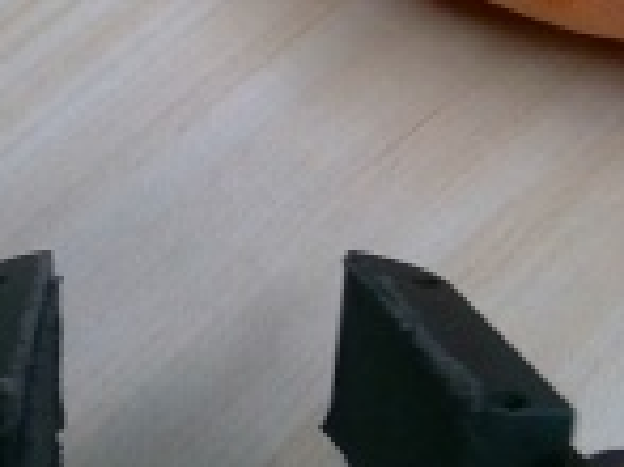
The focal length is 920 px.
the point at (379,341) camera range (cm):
9.2
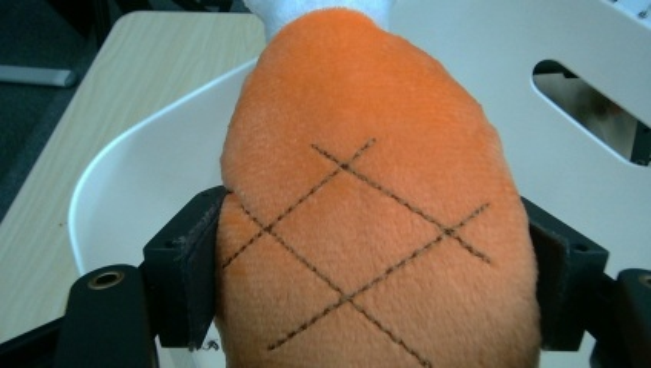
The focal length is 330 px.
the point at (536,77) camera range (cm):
32.6
